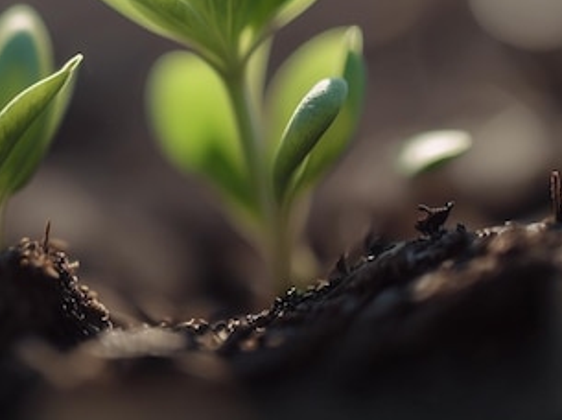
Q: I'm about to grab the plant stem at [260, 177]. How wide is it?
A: roughly 0.3 cm
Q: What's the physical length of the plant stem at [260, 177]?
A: roughly 2.8 cm
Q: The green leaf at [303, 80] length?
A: roughly 2.2 cm
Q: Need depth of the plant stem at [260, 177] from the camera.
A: roughly 17.8 cm
